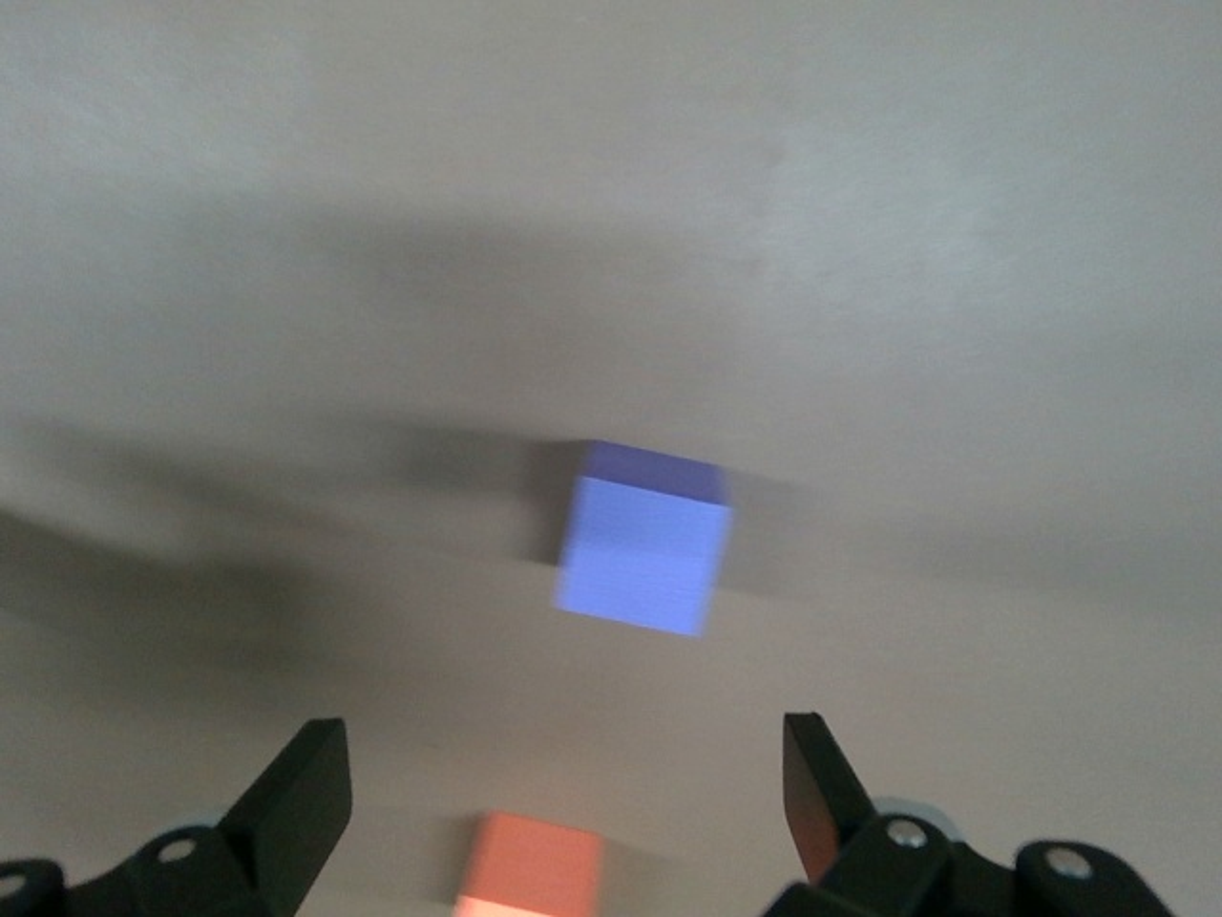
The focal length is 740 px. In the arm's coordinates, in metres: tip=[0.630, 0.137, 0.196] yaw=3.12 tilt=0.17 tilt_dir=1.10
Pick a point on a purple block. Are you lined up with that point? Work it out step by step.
Purple block: pixel (648, 554)
Where the gripper would land: (611, 517)
Offset right in the image ≈ 0.015 m
Offset up in the image ≈ -0.016 m
Image right, in the arm's axes = (cos(yaw), sin(yaw)) = (cos(3.12), sin(3.12)) = (-1.000, 0.022)
Image up, in the arm's axes = (-sin(yaw), cos(yaw)) = (-0.022, -1.000)
Move = offset right * image right + offset up * image up = 0.015 * (-1.000, 0.022) + (-0.016) * (-0.022, -1.000) = (-0.015, 0.016) m
Target = tip + move = (0.630, 0.137) + (-0.015, 0.016) = (0.615, 0.153) m
Length of the move = sqrt((-0.015)^2 + 0.016^2) = 0.022 m
Lined up (within 0.02 m)? 0.022 >= 0.02, so no
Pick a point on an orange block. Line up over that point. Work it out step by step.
Orange block: pixel (537, 866)
Where the gripper would land: (611, 517)
Offset right in the image ≈ -0.043 m
Offset up in the image ≈ -0.210 m
Image right, in the arm's axes = (cos(yaw), sin(yaw)) = (cos(3.12), sin(3.12)) = (-1.000, 0.022)
Image up, in the arm's axes = (-sin(yaw), cos(yaw)) = (-0.022, -1.000)
Move = offset right * image right + offset up * image up = -0.043 * (-1.000, 0.022) + (-0.210) * (-0.022, -1.000) = (0.048, 0.209) m
Target = tip + move = (0.630, 0.137) + (0.048, 0.209) = (0.678, 0.346) m
Length of the move = sqrt(0.048^2 + 0.209^2) = 0.214 m
Lined up already (within 0.02 m)? 0.214 >= 0.02, so no
